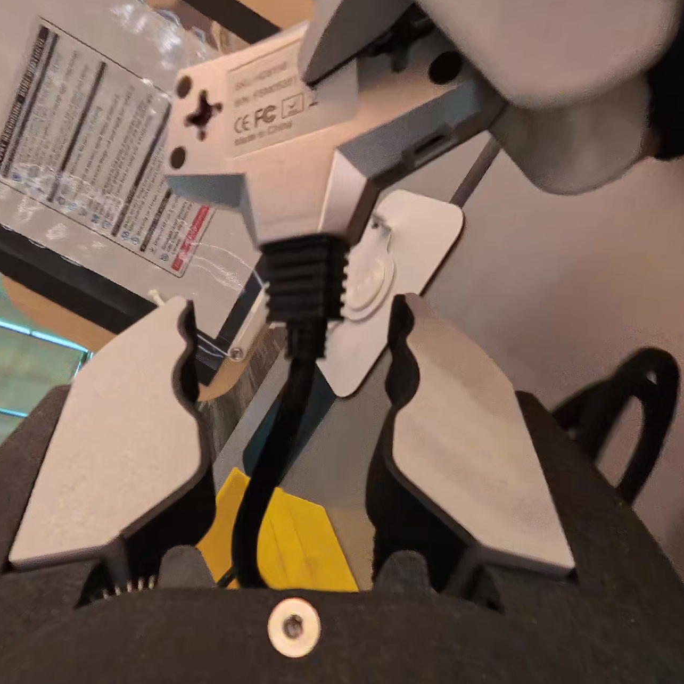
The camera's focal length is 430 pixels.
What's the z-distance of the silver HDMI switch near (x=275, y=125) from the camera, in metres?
Depth: 0.109 m.
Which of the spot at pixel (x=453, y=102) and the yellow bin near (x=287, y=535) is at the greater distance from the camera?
The yellow bin near (x=287, y=535) is the farther one.
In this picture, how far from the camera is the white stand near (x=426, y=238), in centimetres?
The depth is 44.0 cm.
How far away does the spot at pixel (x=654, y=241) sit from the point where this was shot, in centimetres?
The spot at pixel (x=654, y=241) sits about 27.3 cm away.
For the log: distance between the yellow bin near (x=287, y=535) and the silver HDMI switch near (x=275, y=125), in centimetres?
~31.7 cm
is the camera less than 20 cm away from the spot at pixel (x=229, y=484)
No.
